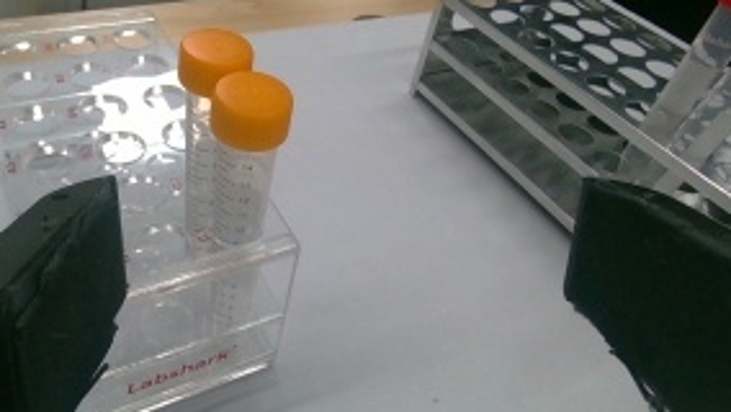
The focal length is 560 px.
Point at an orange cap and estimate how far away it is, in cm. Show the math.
Pixel: (214, 50)
Edge pixels: (181, 77), (240, 36)
Apparent size = √((240 - 181)² + (77 - 36)²) = 72 px
True size ≈ 2.1 cm
Depth = focal length · true size / apparent size = 560 · 2.1 / 72 = 16.3 cm
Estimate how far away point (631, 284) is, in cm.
8.4
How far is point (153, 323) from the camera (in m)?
0.168
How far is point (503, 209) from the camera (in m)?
0.306
